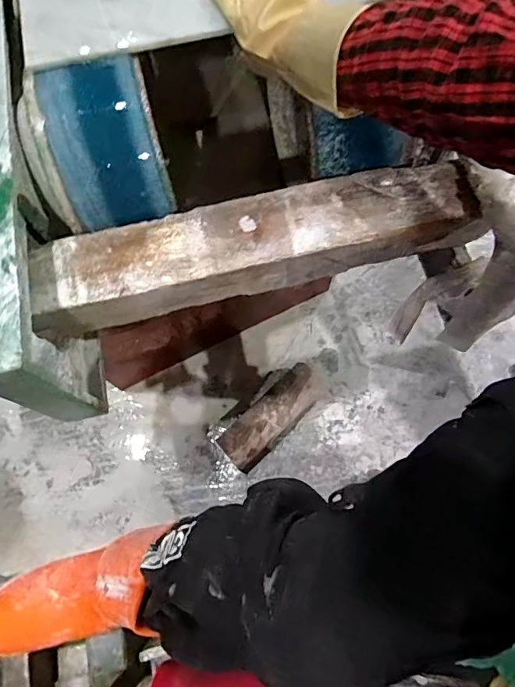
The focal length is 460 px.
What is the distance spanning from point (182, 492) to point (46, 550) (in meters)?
0.323

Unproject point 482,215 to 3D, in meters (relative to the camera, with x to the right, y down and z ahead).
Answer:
(0.278, -0.158, 0.568)

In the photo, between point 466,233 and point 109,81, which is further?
point 466,233

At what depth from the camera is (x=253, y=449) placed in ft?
3.332

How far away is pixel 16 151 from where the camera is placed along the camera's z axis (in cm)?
54.1

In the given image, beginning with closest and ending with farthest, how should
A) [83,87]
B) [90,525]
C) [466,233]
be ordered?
[83,87] < [466,233] < [90,525]

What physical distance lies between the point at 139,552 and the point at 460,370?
0.896 meters

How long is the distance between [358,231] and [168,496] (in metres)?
0.773

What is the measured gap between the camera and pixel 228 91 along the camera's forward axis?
1.301 meters

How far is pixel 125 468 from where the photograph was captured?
108.1 centimetres

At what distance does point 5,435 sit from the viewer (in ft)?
3.679

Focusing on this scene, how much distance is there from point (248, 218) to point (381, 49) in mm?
251

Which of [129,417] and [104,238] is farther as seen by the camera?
[129,417]

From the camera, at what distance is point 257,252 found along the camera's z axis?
1.815ft

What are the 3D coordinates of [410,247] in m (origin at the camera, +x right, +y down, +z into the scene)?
(0.201, -0.127, 0.606)

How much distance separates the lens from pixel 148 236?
56.9 cm

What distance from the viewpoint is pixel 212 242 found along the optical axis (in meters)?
0.562

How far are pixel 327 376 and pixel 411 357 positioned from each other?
0.213 meters

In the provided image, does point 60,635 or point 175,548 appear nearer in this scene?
point 175,548

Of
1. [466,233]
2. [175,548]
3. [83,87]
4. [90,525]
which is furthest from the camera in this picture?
[90,525]

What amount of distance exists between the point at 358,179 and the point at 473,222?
0.504 feet

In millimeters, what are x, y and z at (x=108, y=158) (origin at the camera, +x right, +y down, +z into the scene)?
(-173, -214, 532)

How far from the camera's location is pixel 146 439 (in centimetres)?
109.6
